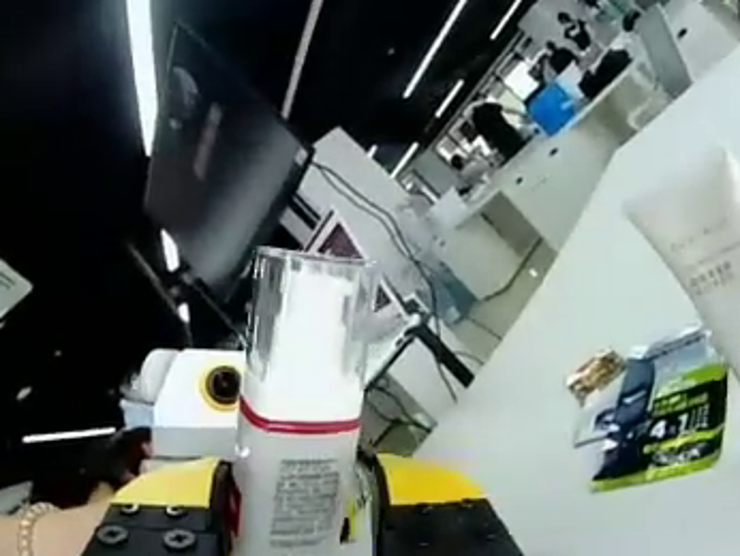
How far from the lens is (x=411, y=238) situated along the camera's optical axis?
14.220ft

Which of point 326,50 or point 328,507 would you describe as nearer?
point 328,507

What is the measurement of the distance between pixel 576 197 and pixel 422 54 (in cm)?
320.4

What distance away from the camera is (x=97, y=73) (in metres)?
2.03

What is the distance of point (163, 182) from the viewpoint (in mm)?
959

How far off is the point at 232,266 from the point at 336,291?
918 mm

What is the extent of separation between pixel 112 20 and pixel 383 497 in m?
2.61

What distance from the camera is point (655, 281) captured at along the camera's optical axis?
0.46 metres

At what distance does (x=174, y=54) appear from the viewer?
686 millimetres

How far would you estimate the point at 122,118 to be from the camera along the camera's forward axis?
2.47 meters

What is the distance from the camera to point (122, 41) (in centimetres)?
199.6

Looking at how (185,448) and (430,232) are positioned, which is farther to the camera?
(430,232)

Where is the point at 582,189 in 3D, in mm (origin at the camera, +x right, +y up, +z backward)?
(1371, 541, -2619)

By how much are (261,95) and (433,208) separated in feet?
11.31

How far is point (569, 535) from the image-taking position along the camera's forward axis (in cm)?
27.4

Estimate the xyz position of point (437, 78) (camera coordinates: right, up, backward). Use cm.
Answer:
(94.8, 258.0, -547.0)

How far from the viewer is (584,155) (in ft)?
8.04

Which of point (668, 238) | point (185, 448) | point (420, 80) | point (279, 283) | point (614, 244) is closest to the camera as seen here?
point (279, 283)

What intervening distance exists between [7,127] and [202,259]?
6.097ft

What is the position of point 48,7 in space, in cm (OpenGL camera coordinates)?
(-147.3, 130.3, -145.0)

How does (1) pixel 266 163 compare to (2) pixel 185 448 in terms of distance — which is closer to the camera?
(2) pixel 185 448

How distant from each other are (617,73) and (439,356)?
2135 mm

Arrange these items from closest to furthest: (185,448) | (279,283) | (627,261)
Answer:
(279,283) < (185,448) < (627,261)
